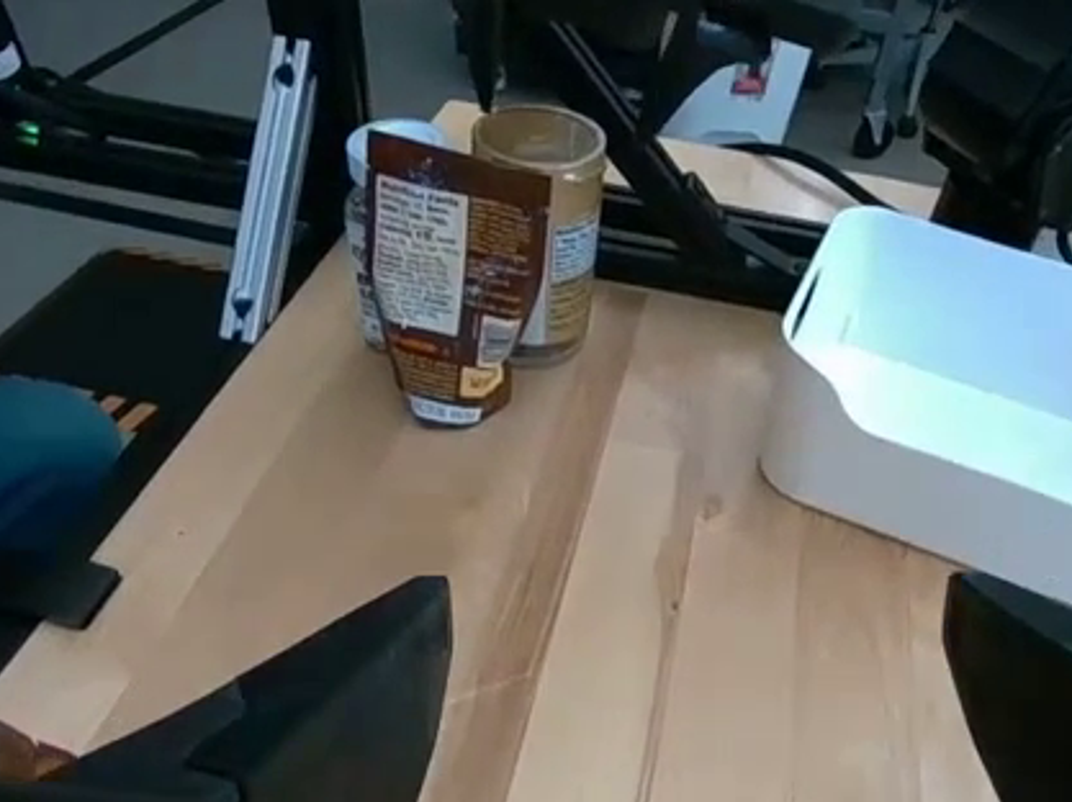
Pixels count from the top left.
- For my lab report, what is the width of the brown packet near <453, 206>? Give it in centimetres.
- Approx. 7.5 cm.
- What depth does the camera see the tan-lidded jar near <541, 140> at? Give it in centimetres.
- Approx. 37.0 cm.
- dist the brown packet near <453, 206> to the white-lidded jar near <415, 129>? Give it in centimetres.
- Approx. 4.6 cm.
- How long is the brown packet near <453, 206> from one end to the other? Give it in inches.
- Approx. 4.7 in.
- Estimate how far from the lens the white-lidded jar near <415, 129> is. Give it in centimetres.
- Approx. 35.1 cm.
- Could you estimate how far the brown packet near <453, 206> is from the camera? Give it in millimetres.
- Approx. 334 mm.
